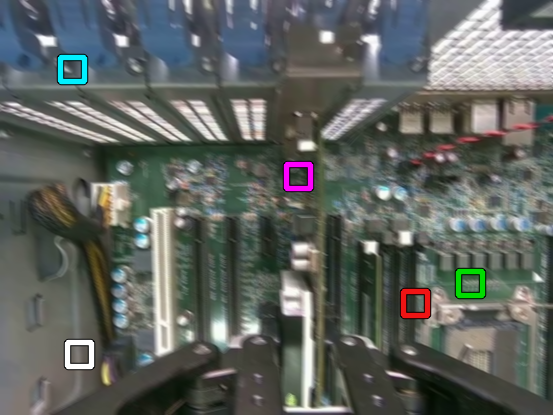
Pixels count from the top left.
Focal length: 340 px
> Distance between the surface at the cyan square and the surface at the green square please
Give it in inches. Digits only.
9.2
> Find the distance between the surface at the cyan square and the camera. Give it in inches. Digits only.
3.8
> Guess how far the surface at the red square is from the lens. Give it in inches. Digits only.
8.4
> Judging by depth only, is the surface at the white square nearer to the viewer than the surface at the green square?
yes
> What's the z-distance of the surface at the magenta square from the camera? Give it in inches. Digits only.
8.2
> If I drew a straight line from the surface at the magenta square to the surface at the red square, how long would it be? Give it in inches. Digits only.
4.3
